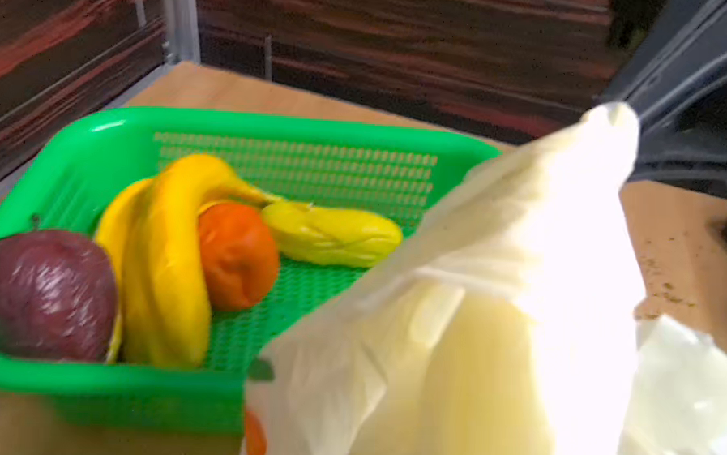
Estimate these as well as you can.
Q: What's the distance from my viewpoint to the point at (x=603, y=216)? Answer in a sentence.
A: From where the picture was taken, the point at (x=603, y=216) is about 4.0 inches away.
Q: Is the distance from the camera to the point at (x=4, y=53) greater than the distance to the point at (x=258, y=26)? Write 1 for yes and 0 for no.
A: 0
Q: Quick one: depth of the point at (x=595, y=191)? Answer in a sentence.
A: The distance from the camera to the point at (x=595, y=191) is 4.1 inches.
